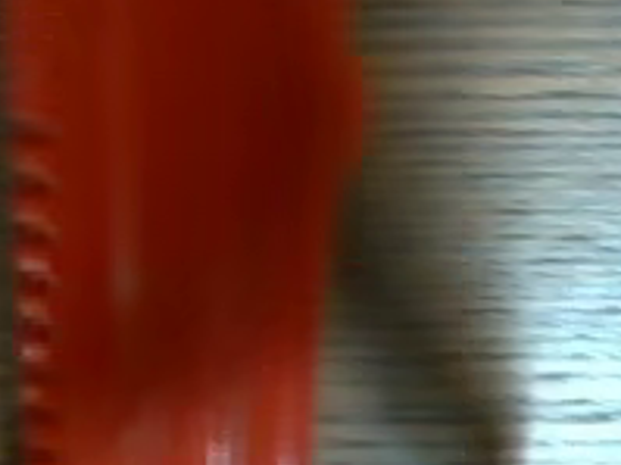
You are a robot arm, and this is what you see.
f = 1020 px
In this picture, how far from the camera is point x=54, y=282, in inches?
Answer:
The camera is 3.1 inches from point x=54, y=282.
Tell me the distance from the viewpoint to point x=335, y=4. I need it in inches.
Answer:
Roughly 3.0 inches from the viewpoint.
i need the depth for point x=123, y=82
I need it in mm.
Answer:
Roughly 73 millimeters from the viewpoint.
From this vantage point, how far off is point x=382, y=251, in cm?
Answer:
It's roughly 9.0 centimeters from the lens.
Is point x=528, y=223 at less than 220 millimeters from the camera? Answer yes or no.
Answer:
yes
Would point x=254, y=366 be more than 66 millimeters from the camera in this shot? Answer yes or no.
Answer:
yes
